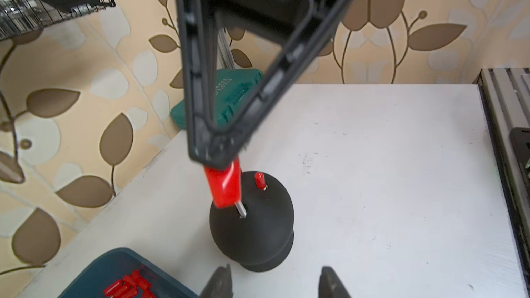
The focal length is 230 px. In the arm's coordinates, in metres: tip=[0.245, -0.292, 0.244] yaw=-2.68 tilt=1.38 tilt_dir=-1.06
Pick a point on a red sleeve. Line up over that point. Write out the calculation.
Red sleeve: at (259, 180)
Where the gripper would land: below the image
Gap right in the image ≈ -0.045 m
Gap up in the image ≈ 0.155 m
Image right, in the arm's axes = (cos(yaw), sin(yaw)) = (cos(-2.68), sin(-2.68)) = (-0.895, -0.445)
Image up, in the arm's axes = (-sin(yaw), cos(yaw)) = (0.445, -0.895)
Move = gap right * image right + gap up * image up = -0.045 * (-0.895, -0.445) + 0.155 * (0.445, -0.895) = (0.109, -0.119) m
Goal = tip + move = (0.245, -0.292) + (0.109, -0.119) = (0.354, -0.411) m
Length of the move = sqrt(0.109^2 + (-0.119)^2) = 0.161 m
Lined up before the move (within 0.02 m)? 0.161 >= 0.02, so no
